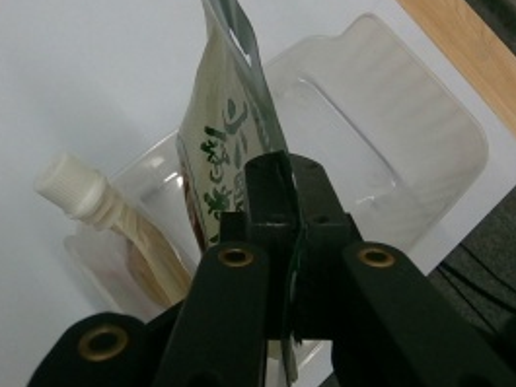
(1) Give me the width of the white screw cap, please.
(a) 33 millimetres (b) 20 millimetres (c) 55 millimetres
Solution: b
